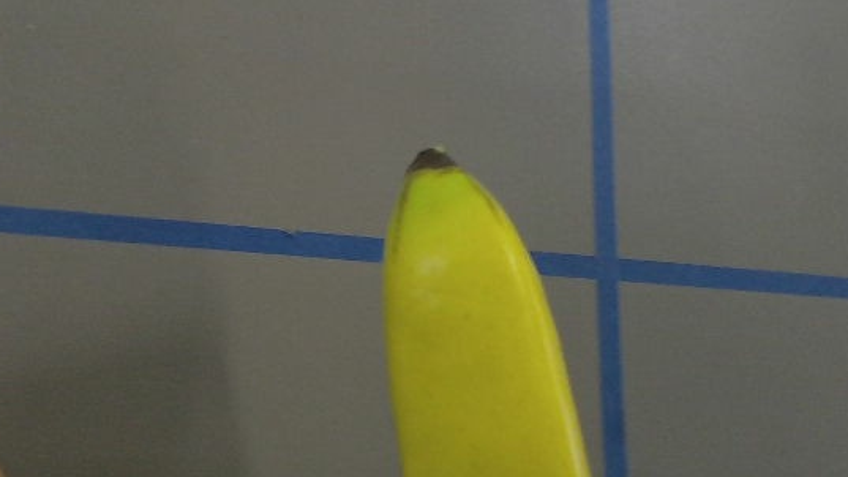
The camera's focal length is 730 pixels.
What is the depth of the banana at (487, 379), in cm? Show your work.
Physical size ≈ 3.2 cm
Opposite edges: (392, 391), (565, 371)
Apparent size = sqrt((565 - 392)^2 + (391 - 371)^2) = 174 px
Distance = focal length * physical size / apparent size = 730 * 3.2 / 174 = 13.4 cm
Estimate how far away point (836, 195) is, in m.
0.355
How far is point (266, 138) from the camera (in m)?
0.294
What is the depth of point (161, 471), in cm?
26.0
